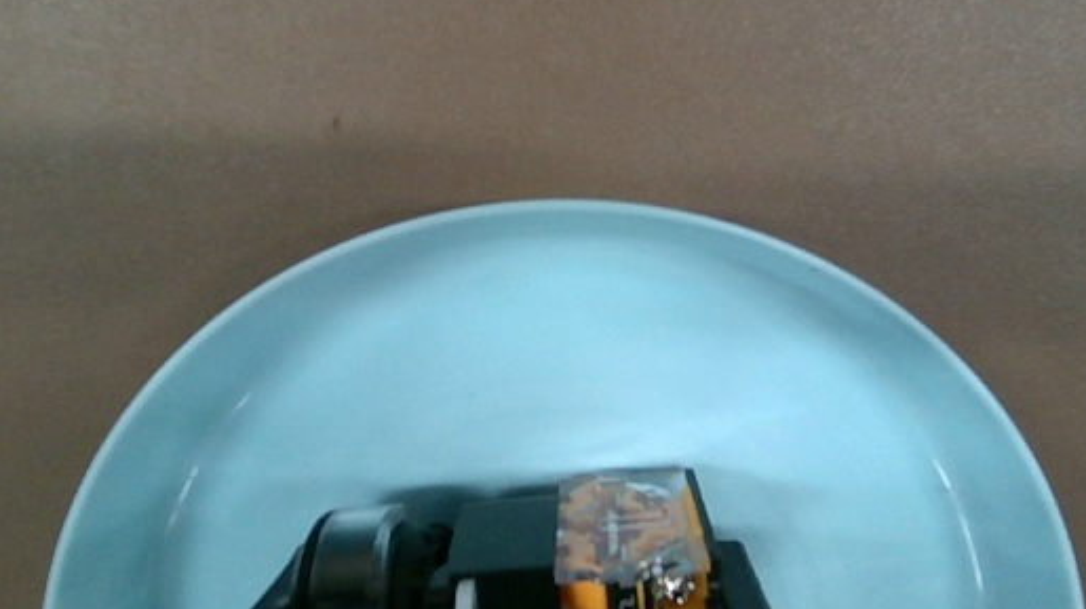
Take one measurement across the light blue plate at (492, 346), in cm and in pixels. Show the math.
True span ≈ 15.8 cm
Edges: (103, 444), (1039, 472)
Apparent span = sqrt((1039 - 103)^2 + (472 - 444)^2) = 936 px
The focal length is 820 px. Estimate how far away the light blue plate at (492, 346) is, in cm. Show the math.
Distance from the camera = focal length * true span / apparent span = 820 * 15.8 / 936 = 13.8 cm
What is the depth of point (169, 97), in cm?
14.5
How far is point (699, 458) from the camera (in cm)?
15.5
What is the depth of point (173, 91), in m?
0.145
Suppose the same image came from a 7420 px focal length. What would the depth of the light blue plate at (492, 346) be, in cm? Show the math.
Distance from the camera = focal length * true span / apparent span = 7420 * 15.8 / 936 = 125.3 cm
